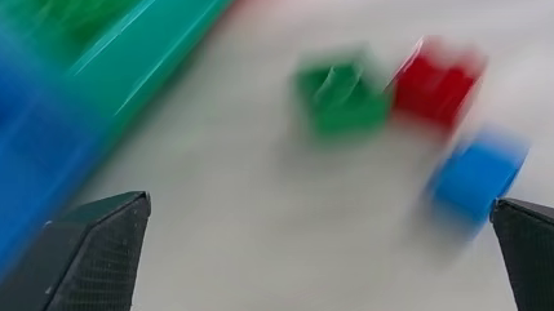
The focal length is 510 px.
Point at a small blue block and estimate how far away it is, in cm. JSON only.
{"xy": [481, 169], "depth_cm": 18.7}
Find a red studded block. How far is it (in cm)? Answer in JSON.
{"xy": [434, 83], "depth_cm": 21.0}
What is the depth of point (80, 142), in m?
0.18
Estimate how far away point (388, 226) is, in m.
0.18
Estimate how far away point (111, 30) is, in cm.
20.1
